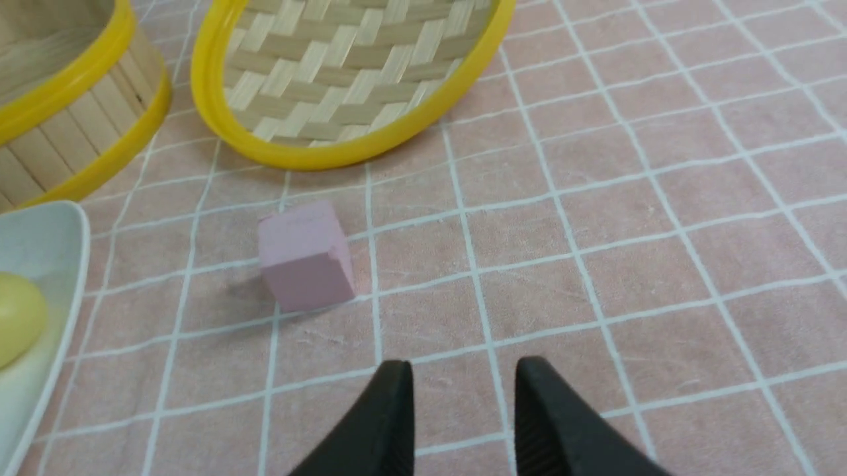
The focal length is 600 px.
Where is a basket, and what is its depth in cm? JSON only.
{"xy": [327, 77], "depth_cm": 39.7}
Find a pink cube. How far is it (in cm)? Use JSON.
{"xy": [304, 250], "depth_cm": 26.3}
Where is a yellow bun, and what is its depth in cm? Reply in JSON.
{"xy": [22, 298], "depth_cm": 27.9}
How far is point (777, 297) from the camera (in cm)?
24.8
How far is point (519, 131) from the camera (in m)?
0.35
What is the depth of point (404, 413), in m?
0.10
